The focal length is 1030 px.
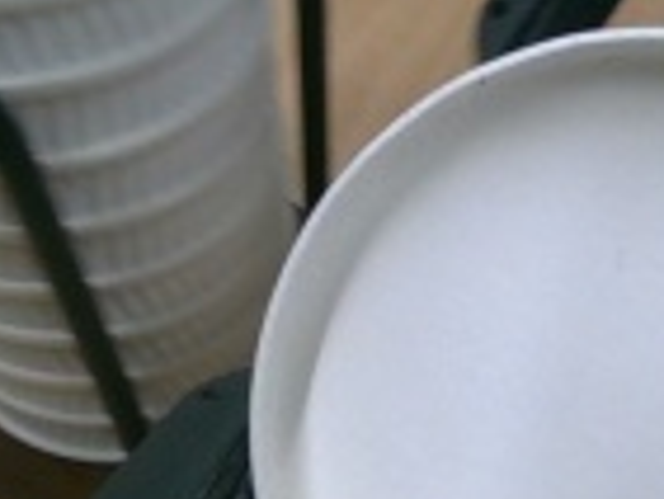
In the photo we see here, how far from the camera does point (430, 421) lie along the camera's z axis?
7.6 centimetres

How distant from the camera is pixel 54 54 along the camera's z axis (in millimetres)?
156

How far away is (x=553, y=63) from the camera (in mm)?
74

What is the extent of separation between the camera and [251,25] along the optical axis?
0.183 meters

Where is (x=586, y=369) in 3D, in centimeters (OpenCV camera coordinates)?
(1.9, 0.9, 7.3)

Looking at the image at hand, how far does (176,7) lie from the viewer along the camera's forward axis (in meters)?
0.163

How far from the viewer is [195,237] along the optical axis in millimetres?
195

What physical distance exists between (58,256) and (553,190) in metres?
0.114

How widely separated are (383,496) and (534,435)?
1.2cm

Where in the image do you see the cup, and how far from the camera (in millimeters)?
(656, 426), 72 millimeters

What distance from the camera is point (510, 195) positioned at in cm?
7.6

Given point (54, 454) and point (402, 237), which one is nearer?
point (402, 237)

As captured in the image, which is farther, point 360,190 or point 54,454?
point 54,454

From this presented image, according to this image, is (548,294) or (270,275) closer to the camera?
(548,294)

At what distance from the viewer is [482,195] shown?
0.076 metres

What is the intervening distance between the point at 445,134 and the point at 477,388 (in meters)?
0.019

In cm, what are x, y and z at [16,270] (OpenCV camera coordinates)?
(-5.3, 0.4, 18.9)

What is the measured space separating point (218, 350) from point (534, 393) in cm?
15.0
